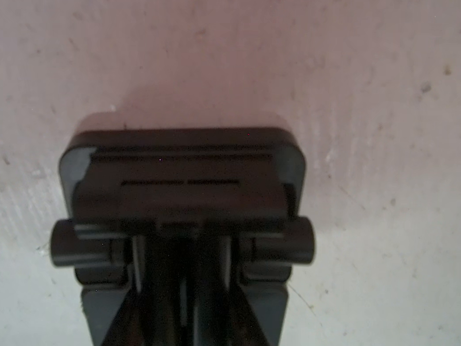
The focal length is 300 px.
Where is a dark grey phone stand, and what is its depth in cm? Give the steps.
Position in the image: (173, 178)
Opposite edges: (53, 263), (307, 263)
Size in pixels = 307 - 53 = 254 px
Real size: about 6.9 cm
Distance from the camera = focal length * real size / size in pixels = 300 * 6.9 / 254 = 8.1 cm
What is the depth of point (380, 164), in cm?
9.6
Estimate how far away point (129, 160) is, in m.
0.082
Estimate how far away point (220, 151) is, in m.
0.083
